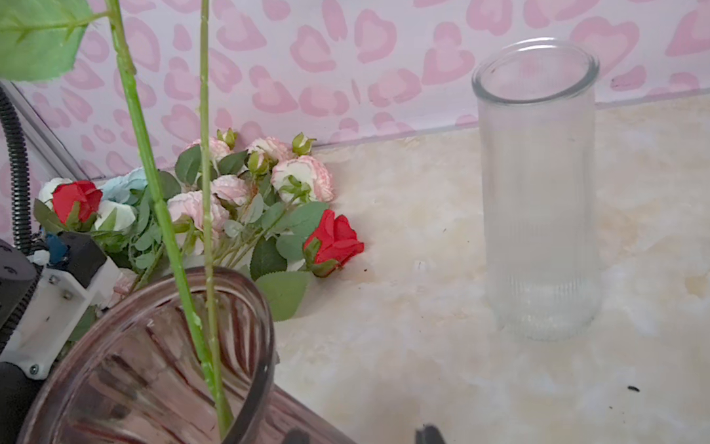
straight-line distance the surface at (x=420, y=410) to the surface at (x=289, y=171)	300mm
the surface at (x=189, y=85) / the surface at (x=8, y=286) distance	513mm
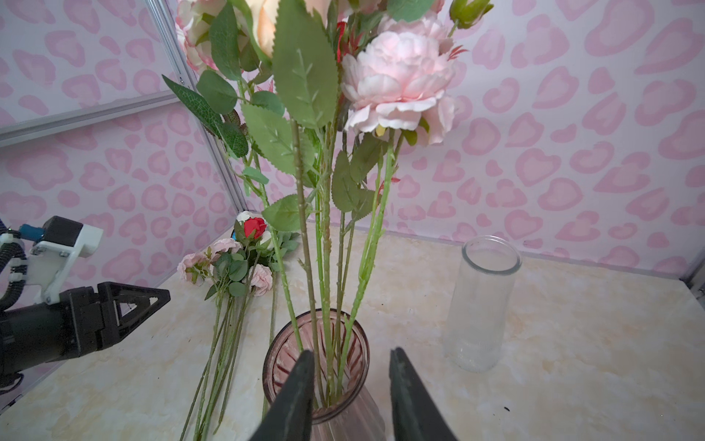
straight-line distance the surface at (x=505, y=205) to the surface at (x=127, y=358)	855mm
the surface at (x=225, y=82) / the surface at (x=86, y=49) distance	650mm
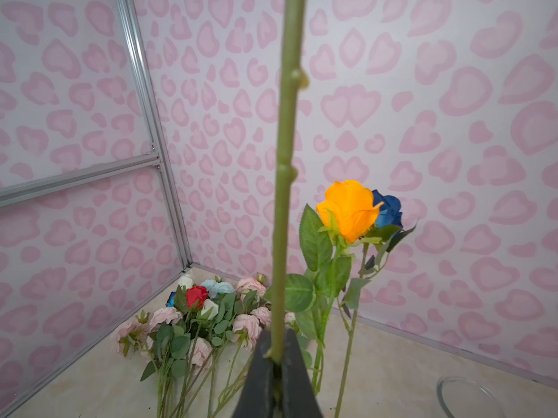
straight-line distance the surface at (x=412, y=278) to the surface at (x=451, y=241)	118mm
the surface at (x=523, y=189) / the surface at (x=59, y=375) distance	1034mm
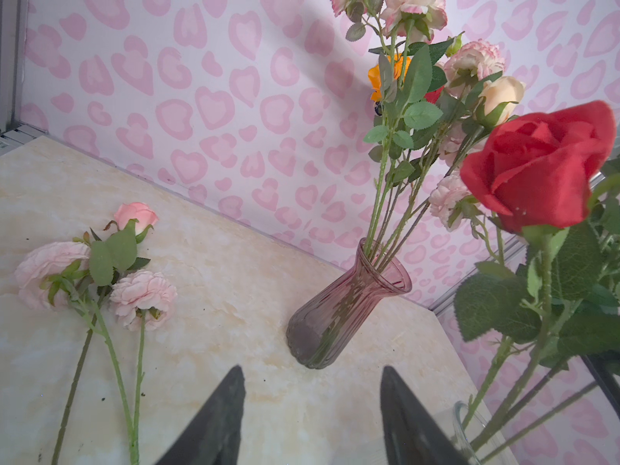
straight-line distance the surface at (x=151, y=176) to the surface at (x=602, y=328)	679mm
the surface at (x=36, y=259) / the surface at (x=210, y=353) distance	218mm
